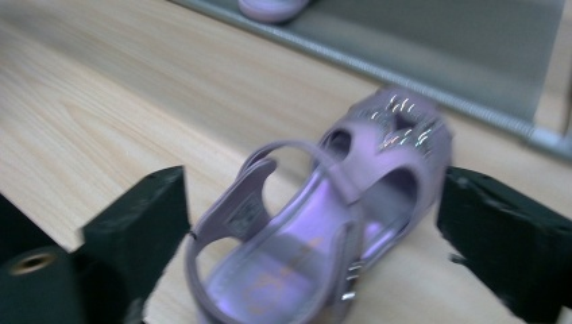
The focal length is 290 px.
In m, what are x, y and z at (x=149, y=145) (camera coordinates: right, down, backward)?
(-0.094, -0.011, -0.201)

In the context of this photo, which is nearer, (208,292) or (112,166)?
(208,292)

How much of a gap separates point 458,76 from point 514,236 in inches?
8.00

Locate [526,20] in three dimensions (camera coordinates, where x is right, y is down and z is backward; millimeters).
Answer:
(221, -129, -267)

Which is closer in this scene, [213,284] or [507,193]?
[507,193]

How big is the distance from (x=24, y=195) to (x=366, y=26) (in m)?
0.289

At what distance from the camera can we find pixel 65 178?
187 mm

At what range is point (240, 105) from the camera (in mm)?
219

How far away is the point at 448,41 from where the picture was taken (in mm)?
253

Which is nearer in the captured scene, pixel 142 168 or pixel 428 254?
pixel 428 254

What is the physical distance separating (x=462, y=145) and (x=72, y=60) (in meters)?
0.318

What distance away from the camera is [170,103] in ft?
0.726

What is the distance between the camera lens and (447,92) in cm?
21.4

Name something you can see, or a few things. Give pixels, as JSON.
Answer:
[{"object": "sandal", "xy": [317, 223]}]

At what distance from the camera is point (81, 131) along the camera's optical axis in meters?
0.208

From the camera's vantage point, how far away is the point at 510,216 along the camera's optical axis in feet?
0.210

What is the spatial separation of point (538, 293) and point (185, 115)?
0.684 feet

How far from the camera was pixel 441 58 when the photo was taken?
0.240 meters
